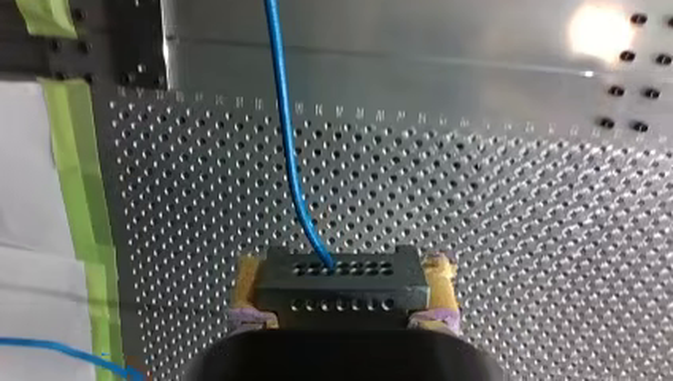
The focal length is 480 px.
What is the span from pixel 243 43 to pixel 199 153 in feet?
0.401

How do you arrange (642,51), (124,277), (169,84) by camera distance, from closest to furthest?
(642,51), (169,84), (124,277)

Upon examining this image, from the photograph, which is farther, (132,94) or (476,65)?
(132,94)

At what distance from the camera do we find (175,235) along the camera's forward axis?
54.2cm

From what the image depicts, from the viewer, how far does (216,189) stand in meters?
0.512

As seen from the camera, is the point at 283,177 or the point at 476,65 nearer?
the point at 476,65

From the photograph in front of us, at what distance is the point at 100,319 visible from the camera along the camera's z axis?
0.608 meters

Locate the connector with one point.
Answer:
(342, 275)

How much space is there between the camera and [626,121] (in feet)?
1.432

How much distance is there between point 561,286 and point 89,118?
525 millimetres

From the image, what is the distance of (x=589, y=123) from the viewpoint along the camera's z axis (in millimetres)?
441

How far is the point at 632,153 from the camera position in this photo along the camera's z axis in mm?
448

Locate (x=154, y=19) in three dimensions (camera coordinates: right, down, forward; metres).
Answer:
(-0.169, -0.169, 0.441)

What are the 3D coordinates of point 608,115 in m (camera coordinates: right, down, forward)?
(0.245, -0.081, 0.436)

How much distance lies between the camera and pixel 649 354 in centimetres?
53.8

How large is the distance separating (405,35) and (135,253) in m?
0.384

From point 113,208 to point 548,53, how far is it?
0.470m

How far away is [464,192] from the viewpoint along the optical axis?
0.484 metres
